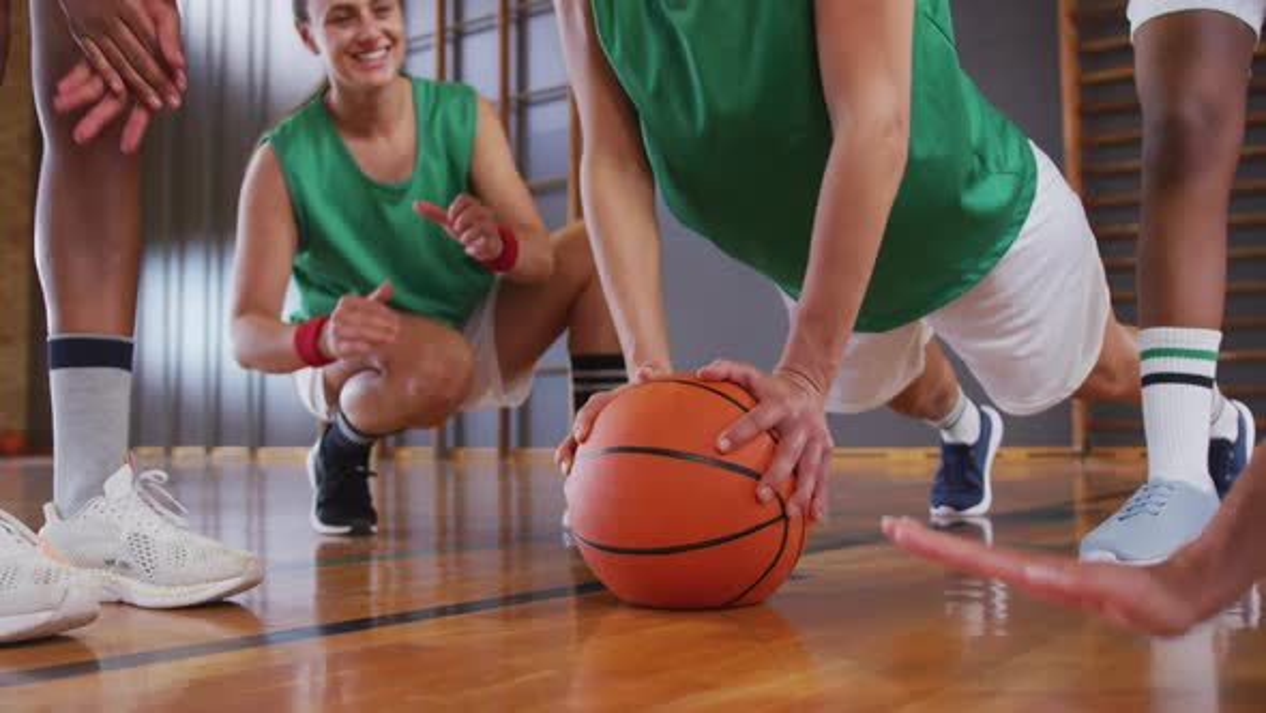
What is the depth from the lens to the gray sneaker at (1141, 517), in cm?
153.5
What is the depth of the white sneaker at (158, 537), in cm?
145.1
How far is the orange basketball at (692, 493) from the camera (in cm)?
130.0
